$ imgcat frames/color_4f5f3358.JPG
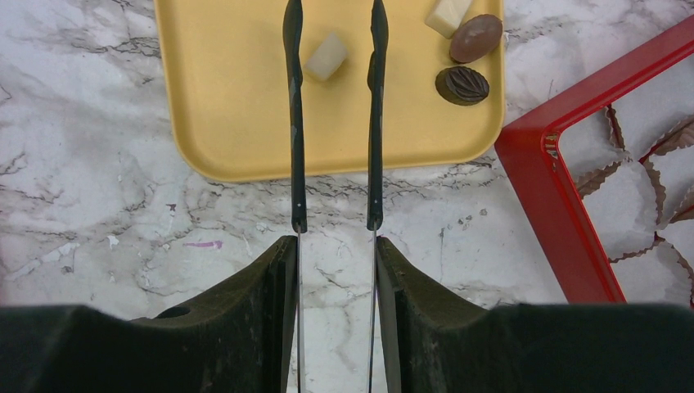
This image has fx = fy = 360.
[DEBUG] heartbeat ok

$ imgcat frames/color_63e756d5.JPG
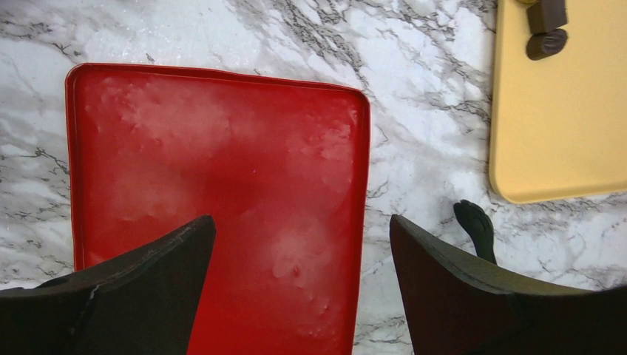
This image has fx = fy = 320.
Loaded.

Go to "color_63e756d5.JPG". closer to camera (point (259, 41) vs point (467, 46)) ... Point (259, 41)
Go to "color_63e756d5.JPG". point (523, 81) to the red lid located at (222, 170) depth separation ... 6.4 centimeters
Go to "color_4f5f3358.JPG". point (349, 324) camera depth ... 27.0 centimeters
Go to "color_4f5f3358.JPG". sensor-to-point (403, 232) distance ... 26.4 centimeters
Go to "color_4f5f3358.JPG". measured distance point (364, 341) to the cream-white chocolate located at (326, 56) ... 20.6 centimeters
